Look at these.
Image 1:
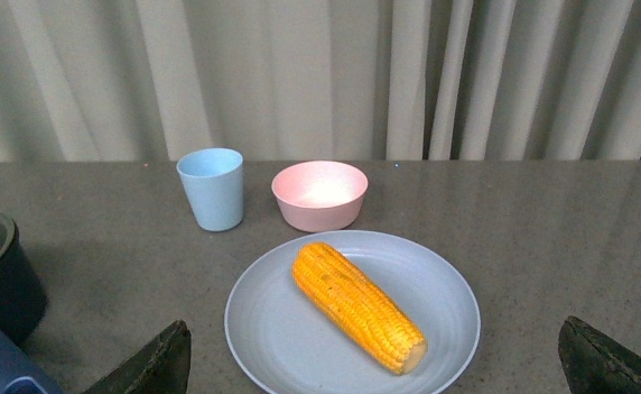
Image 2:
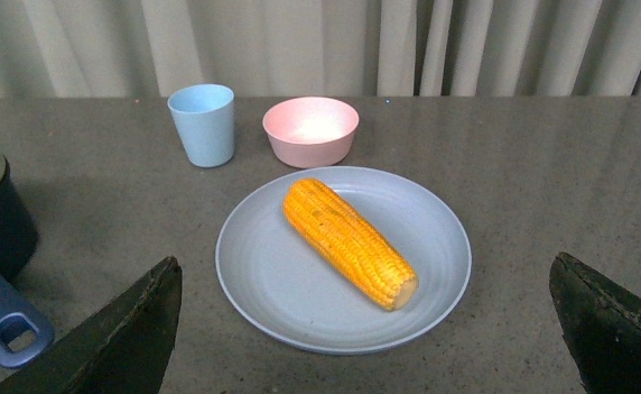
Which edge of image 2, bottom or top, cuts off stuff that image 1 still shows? top
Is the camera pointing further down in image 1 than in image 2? no
